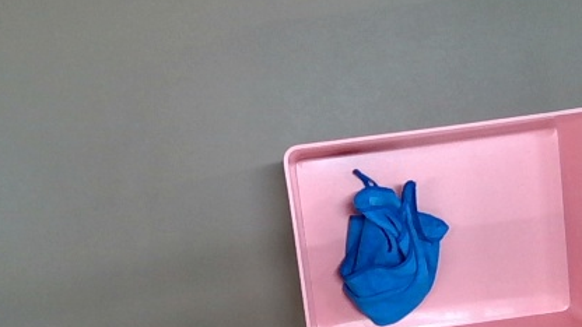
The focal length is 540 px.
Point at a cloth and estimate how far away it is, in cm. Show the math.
Pixel: (393, 241)
Opposite edges: (346, 244), (437, 258)
Size in the image = √((437 - 346)² + (258 - 244)²) = 92 px
Physical size ≈ 10.1 cm
Distance from the camera = focal length · physical size / size in the image = 540 · 10.1 / 92 = 59.3 cm
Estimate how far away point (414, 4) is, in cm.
57.9
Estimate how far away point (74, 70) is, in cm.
58.7
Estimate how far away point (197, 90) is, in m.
0.591
